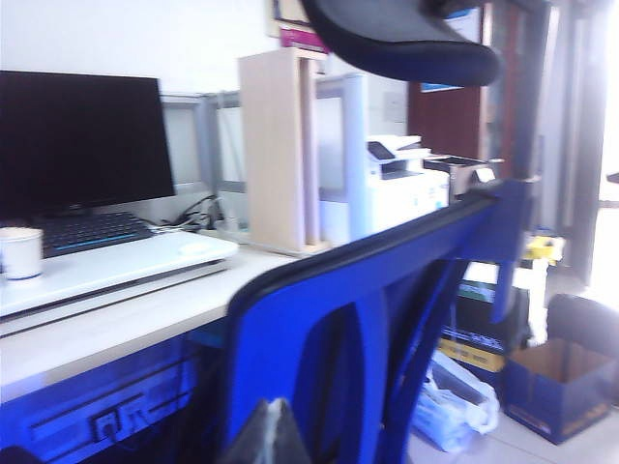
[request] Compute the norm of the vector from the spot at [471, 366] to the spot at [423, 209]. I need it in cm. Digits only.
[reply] 66
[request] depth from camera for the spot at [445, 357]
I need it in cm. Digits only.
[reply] 158
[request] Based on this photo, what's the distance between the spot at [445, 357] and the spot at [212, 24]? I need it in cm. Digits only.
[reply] 135
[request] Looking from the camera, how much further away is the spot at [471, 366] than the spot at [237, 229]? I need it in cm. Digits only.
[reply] 32
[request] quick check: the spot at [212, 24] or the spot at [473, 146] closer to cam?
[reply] spot at [212, 24]
